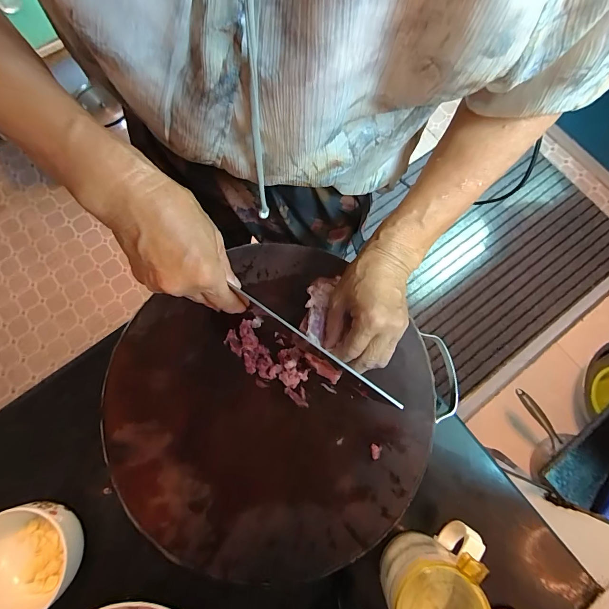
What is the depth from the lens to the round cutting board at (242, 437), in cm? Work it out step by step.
Opposite edges: (268, 244), (268, 585)
True size across the view ≈ 38.0 cm
Apparent size = 585 − 244 = 341 px
Focal length ≈ 340 px
Depth = focal length × true size / apparent size = 340 × 38.0 / 341 = 37.9 cm
